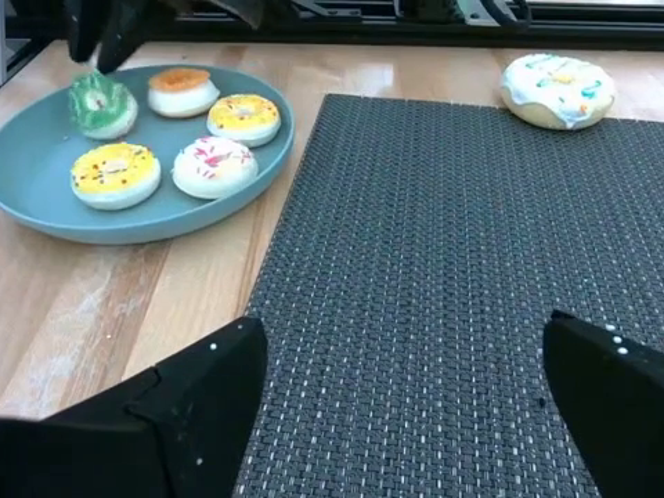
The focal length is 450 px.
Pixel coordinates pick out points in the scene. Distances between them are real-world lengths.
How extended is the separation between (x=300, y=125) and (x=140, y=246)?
14.5cm

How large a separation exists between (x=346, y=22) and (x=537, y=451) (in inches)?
15.27

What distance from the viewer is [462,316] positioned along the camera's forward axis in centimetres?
21.0

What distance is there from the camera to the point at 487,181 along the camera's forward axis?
28.0cm

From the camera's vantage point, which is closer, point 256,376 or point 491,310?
point 256,376

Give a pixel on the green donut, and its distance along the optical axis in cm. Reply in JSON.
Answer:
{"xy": [100, 103], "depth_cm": 31.7}

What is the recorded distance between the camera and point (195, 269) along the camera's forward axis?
23.5cm

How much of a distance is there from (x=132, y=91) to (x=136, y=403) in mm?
330

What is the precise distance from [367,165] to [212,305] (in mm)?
137

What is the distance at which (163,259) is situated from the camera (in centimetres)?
24.1

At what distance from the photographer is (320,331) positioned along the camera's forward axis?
207 mm

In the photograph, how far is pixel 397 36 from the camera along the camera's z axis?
1.378 feet

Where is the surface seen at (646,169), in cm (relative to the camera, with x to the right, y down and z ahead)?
(21.2, -5.4, 28.7)

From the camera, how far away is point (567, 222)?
0.828 ft

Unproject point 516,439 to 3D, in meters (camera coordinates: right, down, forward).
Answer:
(0.072, 0.074, 0.170)

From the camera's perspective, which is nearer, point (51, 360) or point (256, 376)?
point (256, 376)

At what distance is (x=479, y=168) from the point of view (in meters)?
0.29
